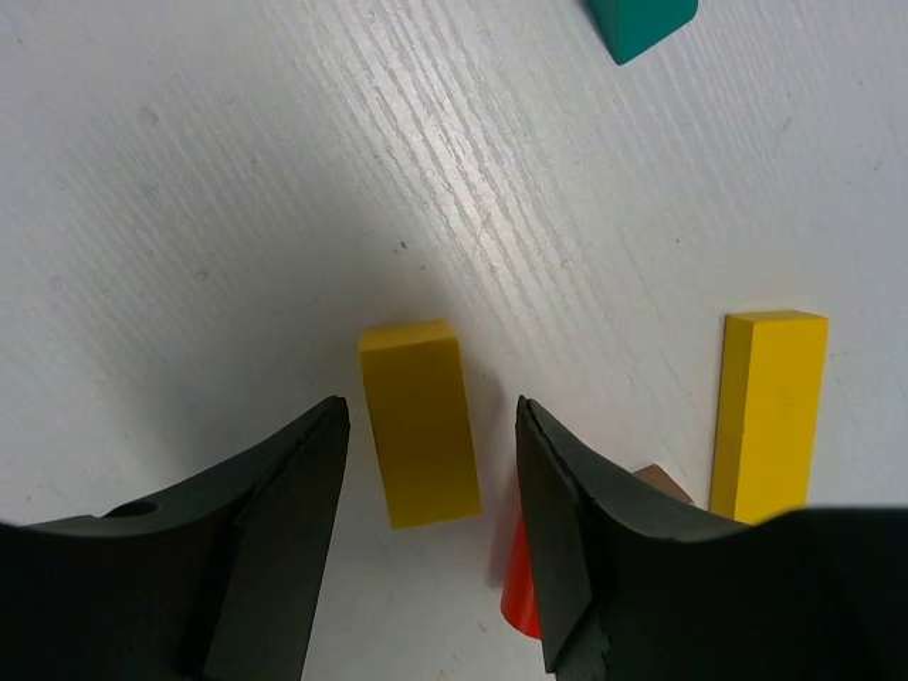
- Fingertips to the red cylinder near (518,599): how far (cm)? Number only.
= 6.6
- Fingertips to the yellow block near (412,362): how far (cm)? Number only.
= 2.0
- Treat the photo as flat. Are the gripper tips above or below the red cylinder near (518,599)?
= above
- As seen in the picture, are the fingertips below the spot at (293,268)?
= yes
